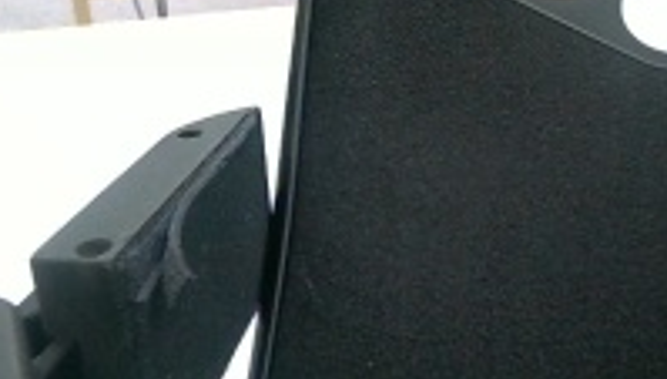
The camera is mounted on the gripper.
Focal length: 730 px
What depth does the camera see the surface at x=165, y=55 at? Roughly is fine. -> Roughly 392 millimeters from the viewpoint.
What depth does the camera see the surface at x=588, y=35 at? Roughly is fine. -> Roughly 116 millimeters from the viewpoint.
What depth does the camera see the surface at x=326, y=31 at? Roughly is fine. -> Roughly 124 millimeters from the viewpoint.
